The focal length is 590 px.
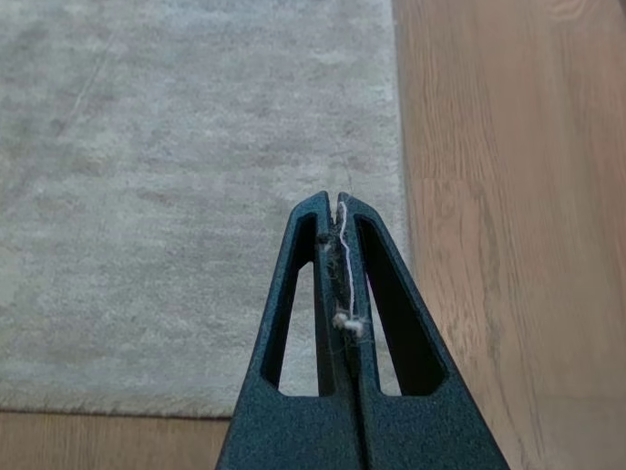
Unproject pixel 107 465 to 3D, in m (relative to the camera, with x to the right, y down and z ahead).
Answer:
(-0.230, 0.257, 0.642)

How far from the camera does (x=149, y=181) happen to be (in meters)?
0.80

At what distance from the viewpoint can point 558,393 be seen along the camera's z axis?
2.377ft

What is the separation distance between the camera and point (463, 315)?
0.76m

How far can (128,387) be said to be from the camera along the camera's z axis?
67.3 cm

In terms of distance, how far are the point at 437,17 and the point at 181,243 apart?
1.879 ft

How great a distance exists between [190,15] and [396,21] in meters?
0.33

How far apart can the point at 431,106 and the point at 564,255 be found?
0.29 metres

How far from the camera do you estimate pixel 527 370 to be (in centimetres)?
73.4

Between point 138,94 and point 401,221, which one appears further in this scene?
point 138,94

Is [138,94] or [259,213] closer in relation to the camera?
[259,213]

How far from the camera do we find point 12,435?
25.53 inches

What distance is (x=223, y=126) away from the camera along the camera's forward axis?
85.0 centimetres

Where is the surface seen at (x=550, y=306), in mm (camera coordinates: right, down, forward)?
(305, 92, 776)

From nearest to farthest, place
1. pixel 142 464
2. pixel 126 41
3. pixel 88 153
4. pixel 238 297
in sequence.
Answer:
pixel 142 464
pixel 238 297
pixel 88 153
pixel 126 41

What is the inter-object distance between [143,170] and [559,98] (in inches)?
25.19

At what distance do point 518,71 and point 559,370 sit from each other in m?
0.48

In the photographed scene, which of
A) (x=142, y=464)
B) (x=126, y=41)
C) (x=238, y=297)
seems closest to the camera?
(x=142, y=464)

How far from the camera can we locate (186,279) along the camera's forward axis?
0.74m

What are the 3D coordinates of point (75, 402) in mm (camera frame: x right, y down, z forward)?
(-274, 192, 662)

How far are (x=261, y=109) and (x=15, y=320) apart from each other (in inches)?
17.33

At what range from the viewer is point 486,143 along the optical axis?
2.898 feet

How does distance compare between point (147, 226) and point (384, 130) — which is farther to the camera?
point (384, 130)
